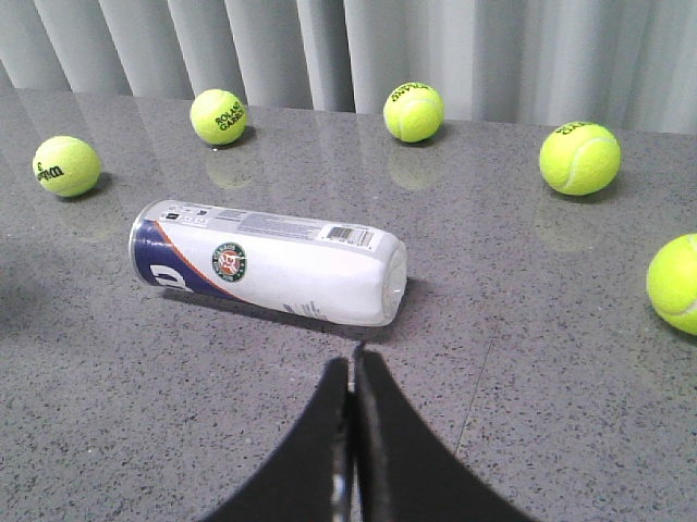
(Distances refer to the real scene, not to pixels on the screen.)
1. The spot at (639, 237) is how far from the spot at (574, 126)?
114 mm
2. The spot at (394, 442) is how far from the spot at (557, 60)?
626 mm
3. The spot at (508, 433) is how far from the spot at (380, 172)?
338 mm
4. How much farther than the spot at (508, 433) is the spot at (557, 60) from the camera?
292 mm
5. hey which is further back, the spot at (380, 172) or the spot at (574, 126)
The spot at (380, 172)
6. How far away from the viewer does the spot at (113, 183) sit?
637 mm
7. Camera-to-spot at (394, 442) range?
79 mm
